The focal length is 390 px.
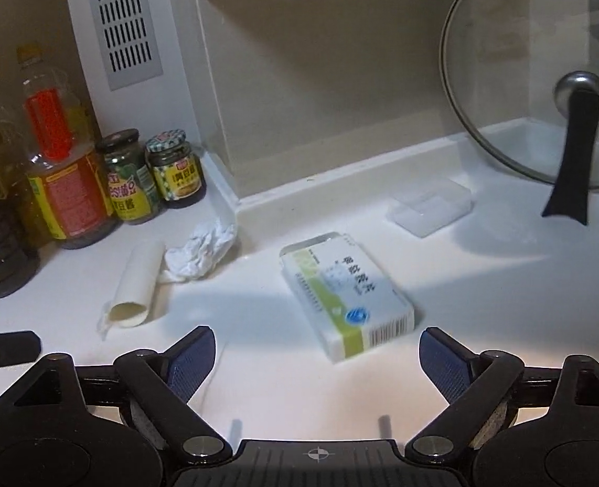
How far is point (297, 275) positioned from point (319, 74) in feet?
0.652

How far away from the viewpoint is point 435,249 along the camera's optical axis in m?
0.378

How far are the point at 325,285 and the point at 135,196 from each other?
311mm

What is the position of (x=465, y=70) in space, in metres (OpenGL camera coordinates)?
(0.206, 0.216, -0.426)

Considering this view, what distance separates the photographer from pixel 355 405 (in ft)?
0.822

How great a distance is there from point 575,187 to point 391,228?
0.709 feet

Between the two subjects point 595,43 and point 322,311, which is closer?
point 322,311

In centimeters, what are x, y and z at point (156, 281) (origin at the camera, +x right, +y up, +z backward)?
(-15.1, -4.0, -39.5)

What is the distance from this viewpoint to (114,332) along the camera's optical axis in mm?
344

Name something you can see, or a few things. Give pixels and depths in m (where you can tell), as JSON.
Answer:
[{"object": "round glass lid", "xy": [575, 101]}, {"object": "clear plastic tray", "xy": [428, 206]}, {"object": "medicine box", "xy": [347, 295], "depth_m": 0.307}]

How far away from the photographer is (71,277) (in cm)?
43.5

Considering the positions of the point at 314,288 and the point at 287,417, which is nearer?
the point at 287,417

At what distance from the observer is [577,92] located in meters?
0.290

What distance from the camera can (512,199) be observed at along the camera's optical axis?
16.93 inches

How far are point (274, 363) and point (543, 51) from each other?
0.543 meters

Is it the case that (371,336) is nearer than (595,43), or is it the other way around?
(371,336)

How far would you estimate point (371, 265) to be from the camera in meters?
0.333

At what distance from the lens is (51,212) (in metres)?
0.453
